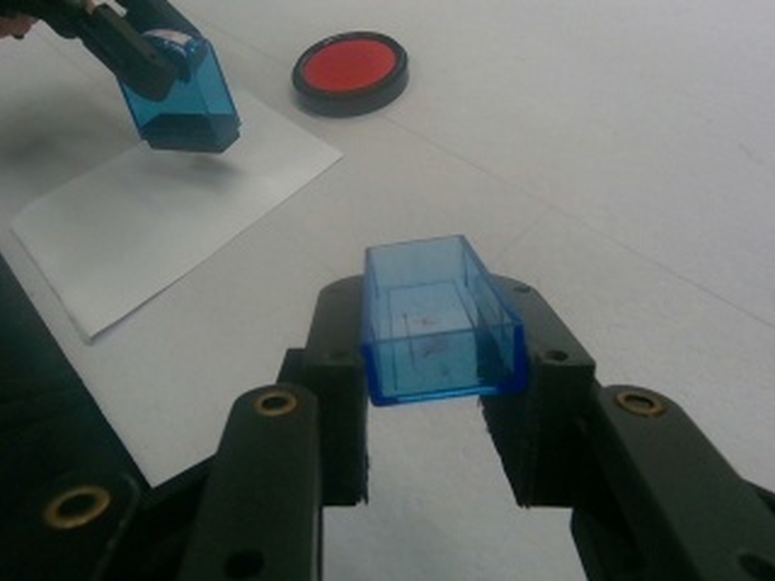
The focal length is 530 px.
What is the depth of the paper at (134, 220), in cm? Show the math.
Real size ≈ 15.0 cm
Opposite edges: (50, 279), (282, 118)
Size in the image = √((282 - 50)² + (279 - 118)²) = 282 px
Distance = focal length × real size / size in the image = 530 × 15.0 / 282 = 28.2 cm
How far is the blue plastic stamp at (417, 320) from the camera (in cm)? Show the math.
Real size ≈ 2.4 cm
Opposite edges: (362, 326), (513, 310)
Size in the image = √((513 - 362)² + (326 - 310)²) = 152 px
Distance = focal length × real size / size in the image = 530 × 2.4 / 152 = 8.4 cm
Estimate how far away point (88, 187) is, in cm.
29.4
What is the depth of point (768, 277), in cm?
20.4
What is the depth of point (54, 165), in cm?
31.0
